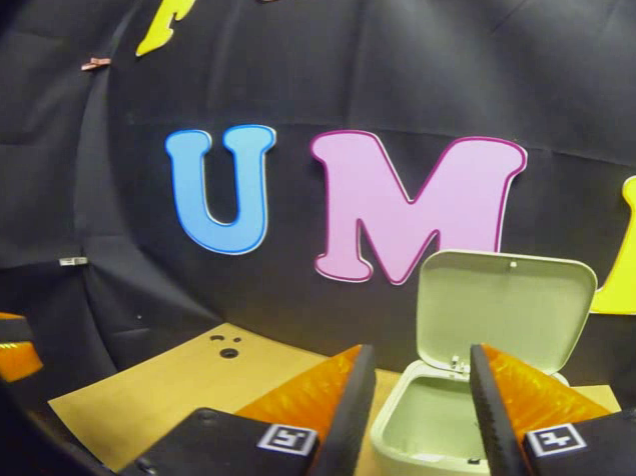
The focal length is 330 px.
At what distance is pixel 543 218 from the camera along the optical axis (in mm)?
396

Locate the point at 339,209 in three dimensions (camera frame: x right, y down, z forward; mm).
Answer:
(36, -55, 555)

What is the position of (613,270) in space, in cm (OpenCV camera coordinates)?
(46.5, 7.4, 35.7)

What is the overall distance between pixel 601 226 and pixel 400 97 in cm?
39.8

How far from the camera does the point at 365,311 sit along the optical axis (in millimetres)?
633

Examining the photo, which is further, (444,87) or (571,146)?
(444,87)

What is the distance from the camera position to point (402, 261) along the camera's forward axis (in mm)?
536

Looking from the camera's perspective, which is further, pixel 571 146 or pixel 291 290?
pixel 291 290

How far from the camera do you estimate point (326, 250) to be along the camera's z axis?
0.603 meters

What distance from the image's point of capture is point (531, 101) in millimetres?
351

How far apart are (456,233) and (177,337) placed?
0.928 meters

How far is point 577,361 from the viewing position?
45.5 centimetres

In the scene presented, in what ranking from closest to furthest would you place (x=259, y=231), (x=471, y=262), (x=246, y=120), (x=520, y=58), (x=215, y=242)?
(x=471, y=262)
(x=520, y=58)
(x=246, y=120)
(x=259, y=231)
(x=215, y=242)

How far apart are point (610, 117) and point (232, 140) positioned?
2.156 feet

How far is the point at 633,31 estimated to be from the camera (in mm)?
208

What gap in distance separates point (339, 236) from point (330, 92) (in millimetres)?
285

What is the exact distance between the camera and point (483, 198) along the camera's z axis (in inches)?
17.00

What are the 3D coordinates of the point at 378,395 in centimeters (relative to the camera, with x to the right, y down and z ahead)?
(10.6, 40.5, 64.4)

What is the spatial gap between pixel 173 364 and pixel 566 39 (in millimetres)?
1146

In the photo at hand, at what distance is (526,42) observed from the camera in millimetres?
321

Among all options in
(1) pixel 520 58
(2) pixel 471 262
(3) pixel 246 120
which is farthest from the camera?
(3) pixel 246 120

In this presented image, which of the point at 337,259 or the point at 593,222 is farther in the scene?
the point at 337,259

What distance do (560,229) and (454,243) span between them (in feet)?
0.571
